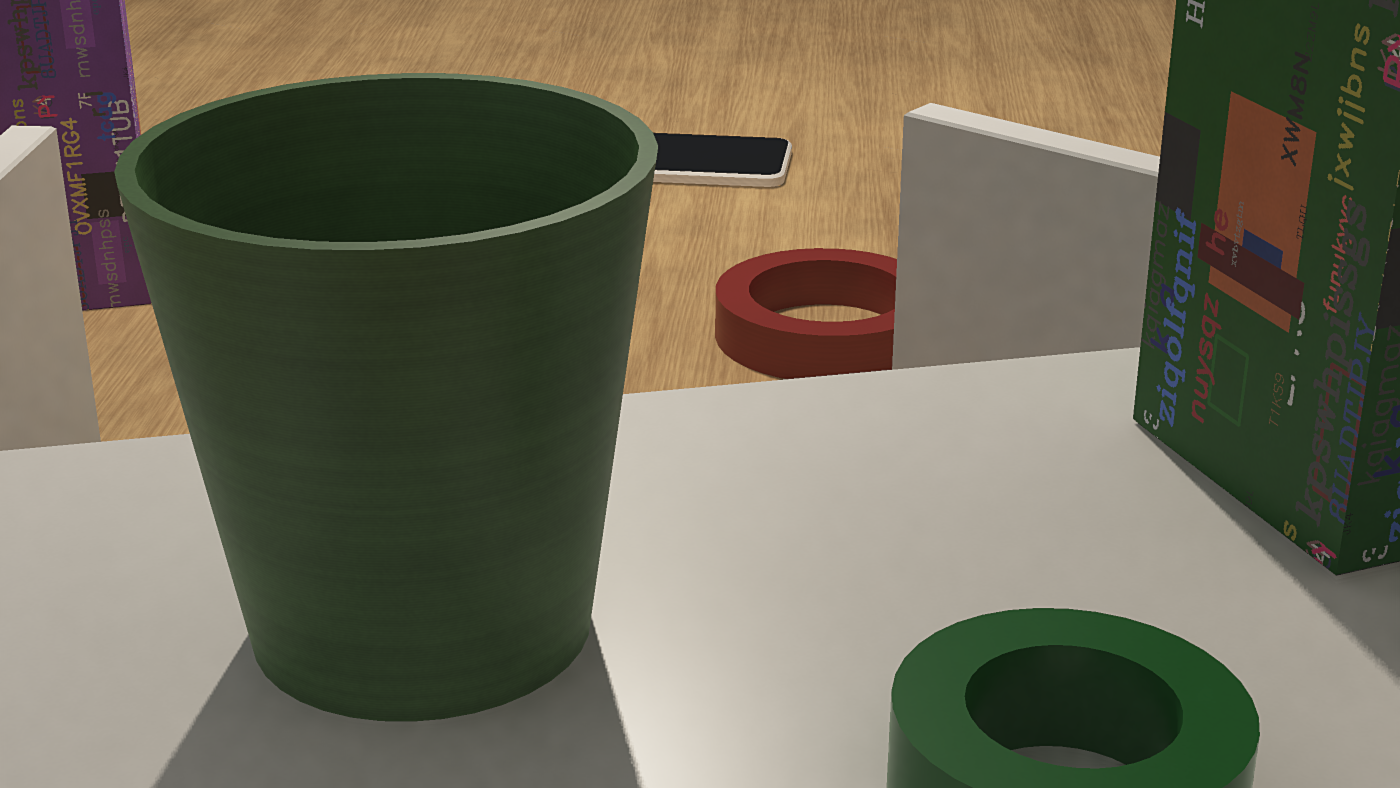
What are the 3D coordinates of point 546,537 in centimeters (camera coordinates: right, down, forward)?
(-2.4, 2.3, 32.3)

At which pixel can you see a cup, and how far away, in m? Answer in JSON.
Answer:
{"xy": [400, 368], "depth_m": 0.293}

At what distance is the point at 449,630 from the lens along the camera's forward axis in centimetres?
32.2

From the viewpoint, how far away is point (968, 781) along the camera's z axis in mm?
285

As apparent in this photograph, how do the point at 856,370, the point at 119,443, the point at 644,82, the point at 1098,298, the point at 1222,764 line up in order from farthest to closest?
the point at 644,82
the point at 856,370
the point at 1098,298
the point at 119,443
the point at 1222,764

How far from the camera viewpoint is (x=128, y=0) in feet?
5.083

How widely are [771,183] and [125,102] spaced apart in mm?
373

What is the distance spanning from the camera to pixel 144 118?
1.291 metres

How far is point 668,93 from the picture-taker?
133.9cm

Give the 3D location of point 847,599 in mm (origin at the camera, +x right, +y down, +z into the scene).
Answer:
(26, 37, 365)

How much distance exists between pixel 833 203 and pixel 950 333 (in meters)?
0.525

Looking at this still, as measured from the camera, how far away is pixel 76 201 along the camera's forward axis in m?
0.991

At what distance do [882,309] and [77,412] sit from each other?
1.557 ft

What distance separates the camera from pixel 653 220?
1.129 m

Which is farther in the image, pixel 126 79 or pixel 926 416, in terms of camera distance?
pixel 126 79

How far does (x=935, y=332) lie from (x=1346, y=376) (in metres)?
0.284

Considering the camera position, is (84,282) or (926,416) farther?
(84,282)

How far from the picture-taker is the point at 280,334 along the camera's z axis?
0.956 ft
